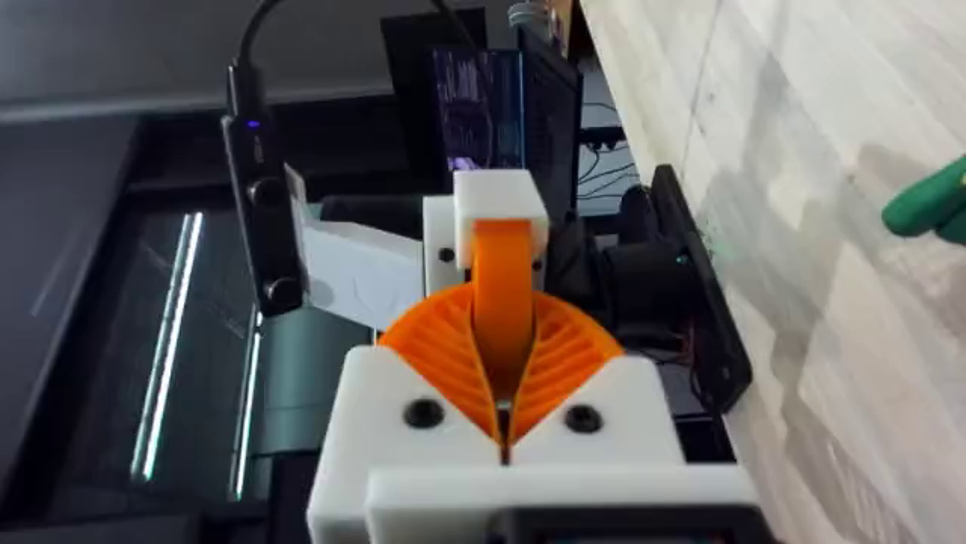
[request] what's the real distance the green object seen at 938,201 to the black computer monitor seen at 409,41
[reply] 181.8 centimeters.
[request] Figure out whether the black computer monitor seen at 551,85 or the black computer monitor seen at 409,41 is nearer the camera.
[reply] The black computer monitor seen at 551,85.
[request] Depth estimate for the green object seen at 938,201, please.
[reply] 16.7 centimeters.
